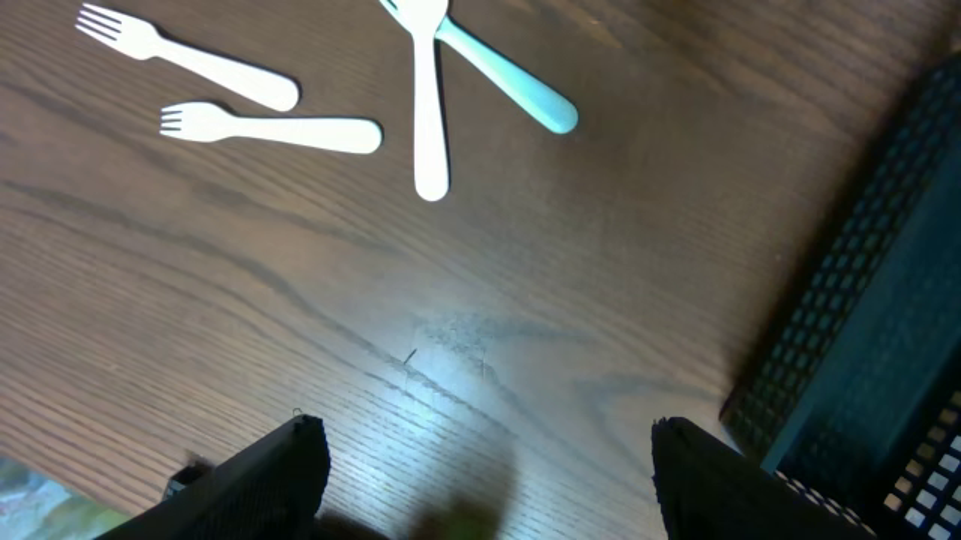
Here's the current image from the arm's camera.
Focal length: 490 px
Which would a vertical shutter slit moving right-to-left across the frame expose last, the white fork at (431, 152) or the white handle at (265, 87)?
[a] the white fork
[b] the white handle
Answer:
b
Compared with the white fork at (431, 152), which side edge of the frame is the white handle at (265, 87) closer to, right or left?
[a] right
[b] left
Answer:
b
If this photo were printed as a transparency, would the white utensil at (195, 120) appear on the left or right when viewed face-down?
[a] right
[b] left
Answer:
a
